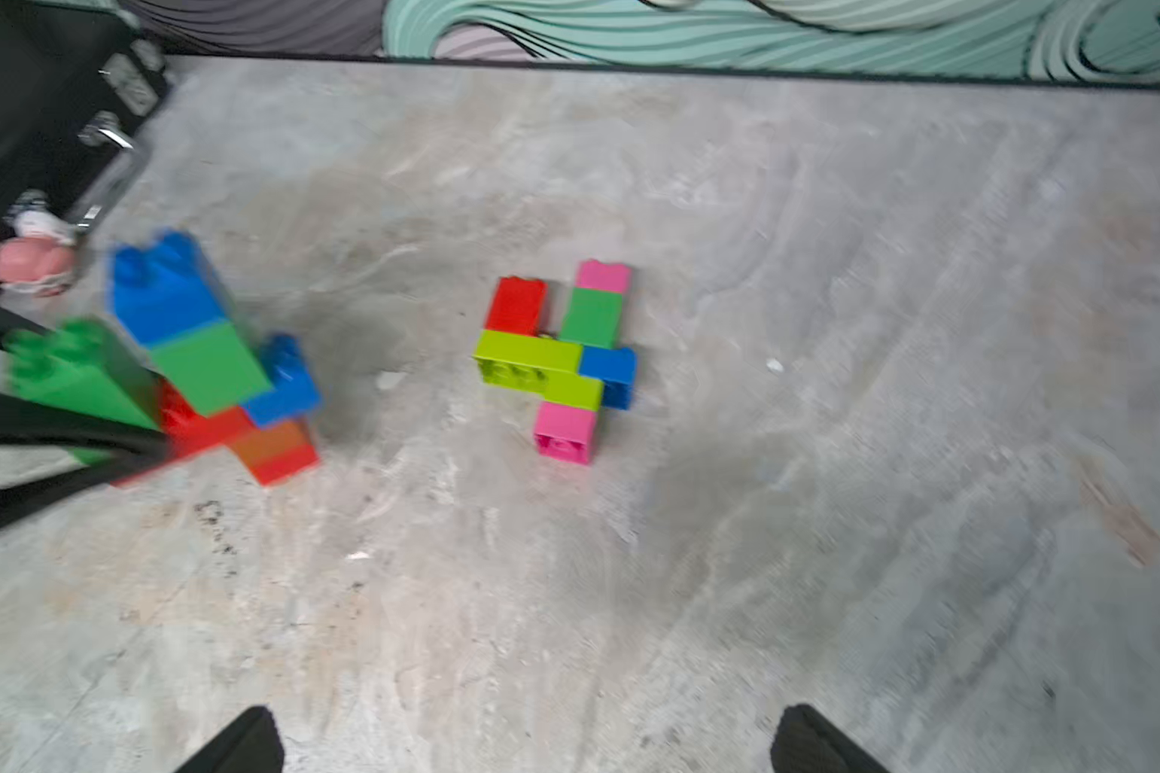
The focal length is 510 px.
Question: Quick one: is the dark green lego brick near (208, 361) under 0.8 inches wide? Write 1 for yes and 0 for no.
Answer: 0

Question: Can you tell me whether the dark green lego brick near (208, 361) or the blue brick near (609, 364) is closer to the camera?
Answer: Out of the dark green lego brick near (208, 361) and the blue brick near (609, 364), closest to the camera is the dark green lego brick.

